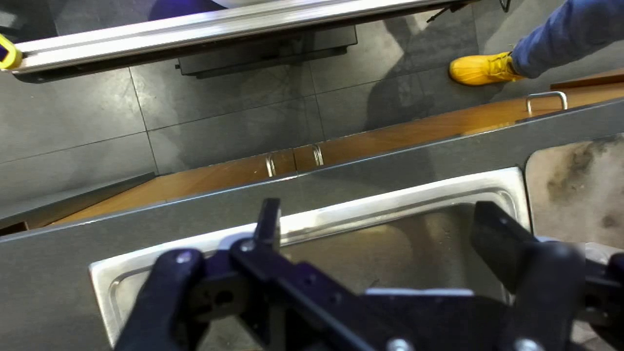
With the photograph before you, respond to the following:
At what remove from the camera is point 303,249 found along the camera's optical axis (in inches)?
23.01

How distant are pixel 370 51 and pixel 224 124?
64.4 centimetres

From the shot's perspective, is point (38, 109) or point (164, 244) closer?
point (164, 244)

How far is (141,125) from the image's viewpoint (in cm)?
138.5

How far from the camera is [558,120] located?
0.470 metres

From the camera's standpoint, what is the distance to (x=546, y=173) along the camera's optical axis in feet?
1.571

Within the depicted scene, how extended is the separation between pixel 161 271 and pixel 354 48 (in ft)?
4.676

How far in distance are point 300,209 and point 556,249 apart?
0.367 m

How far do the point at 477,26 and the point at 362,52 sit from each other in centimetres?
48.0

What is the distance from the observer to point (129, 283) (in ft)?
1.434

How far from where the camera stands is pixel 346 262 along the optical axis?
592 millimetres

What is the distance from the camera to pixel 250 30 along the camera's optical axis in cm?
52.7

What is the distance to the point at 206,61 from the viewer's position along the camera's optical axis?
1.088m

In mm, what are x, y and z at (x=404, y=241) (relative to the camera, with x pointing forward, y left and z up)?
(585, -150, -107)

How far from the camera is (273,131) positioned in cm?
143.3

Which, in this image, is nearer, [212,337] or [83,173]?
[212,337]

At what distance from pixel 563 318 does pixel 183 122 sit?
4.782 feet

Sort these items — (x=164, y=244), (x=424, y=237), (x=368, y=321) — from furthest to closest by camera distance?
(x=424, y=237) → (x=164, y=244) → (x=368, y=321)

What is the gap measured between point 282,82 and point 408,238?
0.989 meters

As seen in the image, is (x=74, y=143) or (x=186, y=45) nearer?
(x=186, y=45)

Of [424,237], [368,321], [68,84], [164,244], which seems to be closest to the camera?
[368,321]

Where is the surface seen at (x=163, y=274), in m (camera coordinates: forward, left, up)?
(0.099, 0.041, -0.027)

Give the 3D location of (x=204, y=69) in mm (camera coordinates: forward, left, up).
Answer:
(1092, 331, 325)
